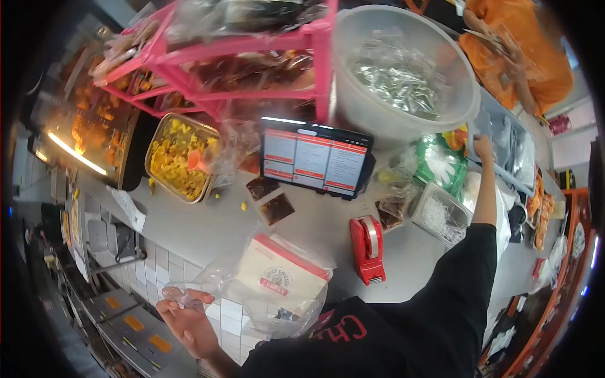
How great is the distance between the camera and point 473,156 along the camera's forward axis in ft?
1.230

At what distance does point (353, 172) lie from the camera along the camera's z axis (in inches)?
17.05

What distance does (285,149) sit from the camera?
0.441m

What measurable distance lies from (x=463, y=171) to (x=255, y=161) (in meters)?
0.579

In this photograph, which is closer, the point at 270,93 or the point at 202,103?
the point at 270,93

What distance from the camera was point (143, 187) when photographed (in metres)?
0.522

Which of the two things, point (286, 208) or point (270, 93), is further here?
point (286, 208)

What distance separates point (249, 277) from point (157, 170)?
1.432 ft

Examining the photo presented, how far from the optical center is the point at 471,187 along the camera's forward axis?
399 millimetres

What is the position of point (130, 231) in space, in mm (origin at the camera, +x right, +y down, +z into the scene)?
(-1655, 433, 1204)

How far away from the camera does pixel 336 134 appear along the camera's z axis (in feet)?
1.299

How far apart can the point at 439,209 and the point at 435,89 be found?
29.4cm

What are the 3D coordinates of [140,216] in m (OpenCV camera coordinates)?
(-0.623, 0.119, 0.514)

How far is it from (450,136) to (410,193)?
190mm

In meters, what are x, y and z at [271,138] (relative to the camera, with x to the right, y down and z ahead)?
(-0.083, -0.107, 0.434)

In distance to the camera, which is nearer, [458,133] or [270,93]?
[270,93]

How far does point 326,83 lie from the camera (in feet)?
0.916

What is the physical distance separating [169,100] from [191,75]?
0.987 ft

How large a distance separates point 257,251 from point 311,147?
0.823 ft

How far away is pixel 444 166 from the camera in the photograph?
1.345 feet

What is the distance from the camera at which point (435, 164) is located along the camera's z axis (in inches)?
16.48
